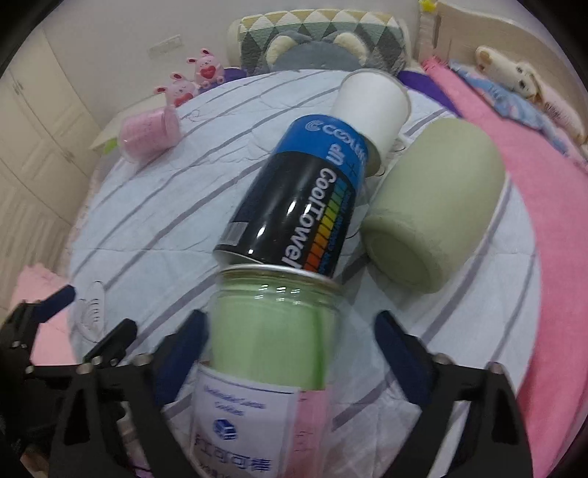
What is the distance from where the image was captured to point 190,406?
0.11 m

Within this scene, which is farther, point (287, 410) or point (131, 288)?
point (131, 288)

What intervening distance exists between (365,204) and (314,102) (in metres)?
0.17

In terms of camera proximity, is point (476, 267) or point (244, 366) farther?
point (476, 267)

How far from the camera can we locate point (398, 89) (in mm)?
143

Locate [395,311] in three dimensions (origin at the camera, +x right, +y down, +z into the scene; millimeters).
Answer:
(65, 36, 126)

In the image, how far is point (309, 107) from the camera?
22.9 cm

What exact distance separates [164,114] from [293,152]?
19.2cm

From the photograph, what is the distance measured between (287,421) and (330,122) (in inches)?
6.11

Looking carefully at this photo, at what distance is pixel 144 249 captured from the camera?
0.560ft

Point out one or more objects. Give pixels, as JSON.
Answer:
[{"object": "clear green cup", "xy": [272, 338]}]

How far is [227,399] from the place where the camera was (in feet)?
0.22

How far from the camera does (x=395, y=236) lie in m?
0.10

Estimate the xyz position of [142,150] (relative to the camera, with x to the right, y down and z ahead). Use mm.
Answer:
(-177, -123, 211)

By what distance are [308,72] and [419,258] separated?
34.9 cm

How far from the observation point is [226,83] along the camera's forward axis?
29.8 cm

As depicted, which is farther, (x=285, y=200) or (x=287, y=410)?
(x=285, y=200)

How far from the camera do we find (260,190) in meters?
0.11
